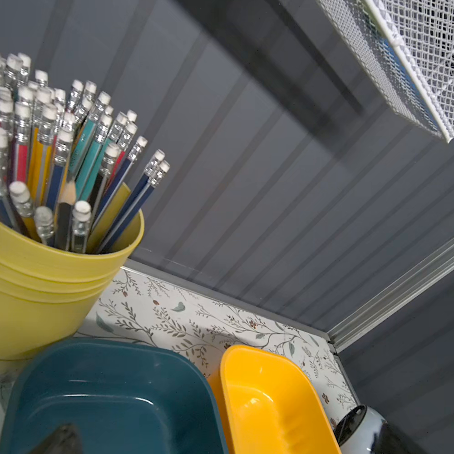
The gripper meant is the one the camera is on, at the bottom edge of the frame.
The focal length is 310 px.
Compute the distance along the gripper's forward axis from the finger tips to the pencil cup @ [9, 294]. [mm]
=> Approximately 86 millimeters
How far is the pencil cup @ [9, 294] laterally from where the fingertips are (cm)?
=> Left: 12.3 centimeters
